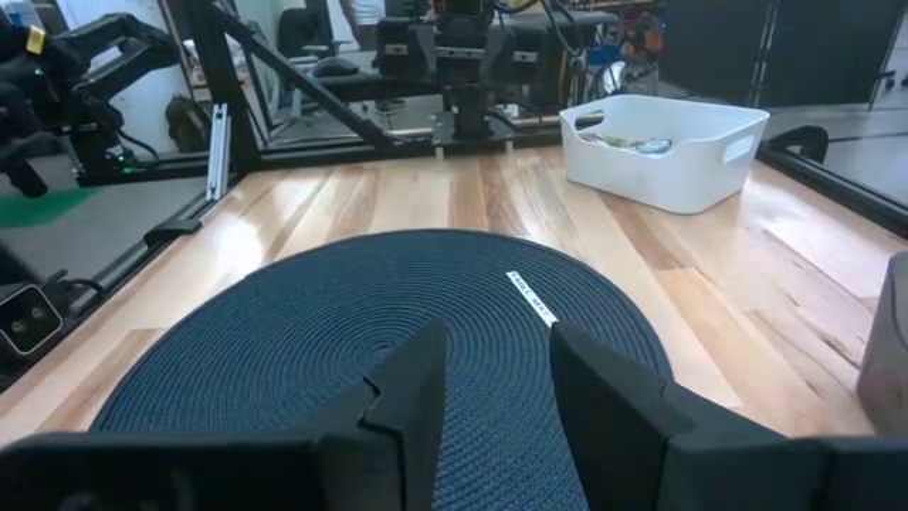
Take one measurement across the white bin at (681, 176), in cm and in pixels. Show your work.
Real size ≈ 20.1 cm
Edges: (561, 142), (749, 165)
Size in pixels = √((749 − 561)² + (165 − 142)²) = 189 px
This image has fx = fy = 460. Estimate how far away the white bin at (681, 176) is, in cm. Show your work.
Distance = focal length × real size ÷ size in pixels = 460 × 20.1 ÷ 189 = 48.9 cm
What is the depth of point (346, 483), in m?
0.039
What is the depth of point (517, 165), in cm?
65.1
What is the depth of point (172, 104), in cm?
400.6
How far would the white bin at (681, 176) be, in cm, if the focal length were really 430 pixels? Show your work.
Distance = focal length × real size ÷ size in pixels = 430 × 20.1 ÷ 189 = 45.7 cm
